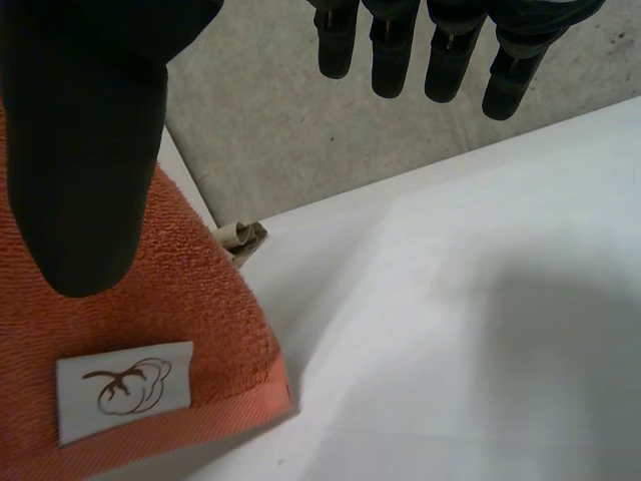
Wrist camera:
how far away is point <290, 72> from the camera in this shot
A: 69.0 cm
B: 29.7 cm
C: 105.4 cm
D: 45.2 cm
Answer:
A
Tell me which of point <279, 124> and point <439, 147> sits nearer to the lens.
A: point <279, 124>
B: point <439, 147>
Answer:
B
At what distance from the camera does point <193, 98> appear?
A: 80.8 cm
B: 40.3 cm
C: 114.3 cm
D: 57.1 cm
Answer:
A
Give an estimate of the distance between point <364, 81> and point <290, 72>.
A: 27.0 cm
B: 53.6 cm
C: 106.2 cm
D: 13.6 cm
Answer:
D
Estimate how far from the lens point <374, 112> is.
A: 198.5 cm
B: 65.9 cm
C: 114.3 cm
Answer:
B
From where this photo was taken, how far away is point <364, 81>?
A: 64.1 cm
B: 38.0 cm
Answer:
A
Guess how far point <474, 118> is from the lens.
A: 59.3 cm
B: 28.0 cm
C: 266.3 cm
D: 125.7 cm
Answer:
A
